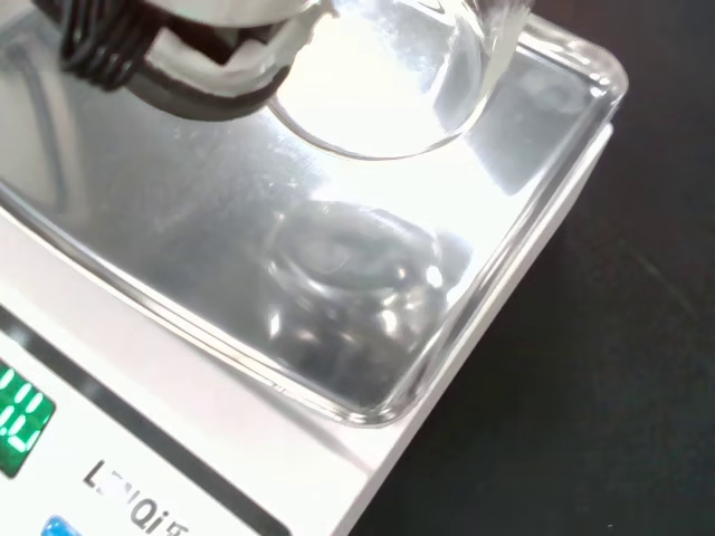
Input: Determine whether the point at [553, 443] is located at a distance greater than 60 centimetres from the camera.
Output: No.
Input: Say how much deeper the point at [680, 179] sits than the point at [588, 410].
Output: Approximately 5.3 centimetres.
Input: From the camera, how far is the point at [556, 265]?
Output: Approximately 27.5 centimetres.
